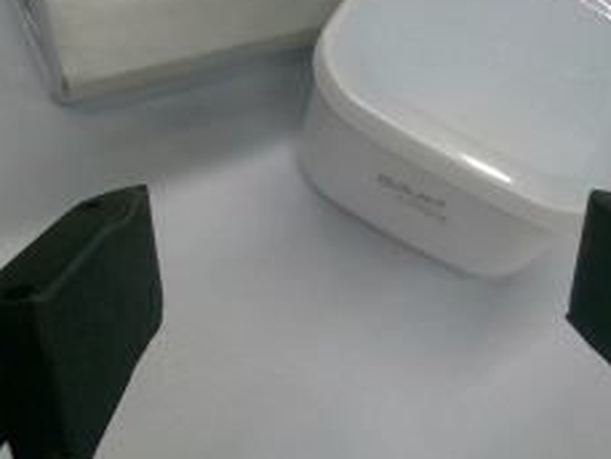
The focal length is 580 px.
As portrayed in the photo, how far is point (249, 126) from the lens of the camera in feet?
0.805

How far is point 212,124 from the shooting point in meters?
0.242

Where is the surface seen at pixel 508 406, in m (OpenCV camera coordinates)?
(0.074, 0.064, 0.206)

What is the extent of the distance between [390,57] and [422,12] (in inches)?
1.10

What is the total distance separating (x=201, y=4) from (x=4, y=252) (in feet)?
0.431

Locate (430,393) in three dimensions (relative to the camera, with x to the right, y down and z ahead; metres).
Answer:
(0.045, 0.058, 0.203)

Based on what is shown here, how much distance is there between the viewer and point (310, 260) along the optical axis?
220 millimetres

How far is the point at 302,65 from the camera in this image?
0.269m

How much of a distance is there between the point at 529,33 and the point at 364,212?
0.090 metres

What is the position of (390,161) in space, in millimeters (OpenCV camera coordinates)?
(28, -22, 191)

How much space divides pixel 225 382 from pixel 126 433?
34mm

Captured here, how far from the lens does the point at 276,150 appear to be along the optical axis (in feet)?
0.793

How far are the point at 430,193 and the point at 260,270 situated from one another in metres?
0.068

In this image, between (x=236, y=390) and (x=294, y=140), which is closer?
(x=236, y=390)

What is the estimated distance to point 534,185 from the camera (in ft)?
0.577

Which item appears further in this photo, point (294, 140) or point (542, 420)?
point (294, 140)

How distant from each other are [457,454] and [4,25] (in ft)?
0.805

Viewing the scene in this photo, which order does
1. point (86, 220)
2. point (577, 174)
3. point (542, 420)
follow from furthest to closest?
point (542, 420) → point (577, 174) → point (86, 220)

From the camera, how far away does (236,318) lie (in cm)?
20.3

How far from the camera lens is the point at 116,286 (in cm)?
9.1

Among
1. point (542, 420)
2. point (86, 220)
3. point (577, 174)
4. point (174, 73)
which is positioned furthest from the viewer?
point (174, 73)

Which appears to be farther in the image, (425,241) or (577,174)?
(425,241)

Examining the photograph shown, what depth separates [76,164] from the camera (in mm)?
221
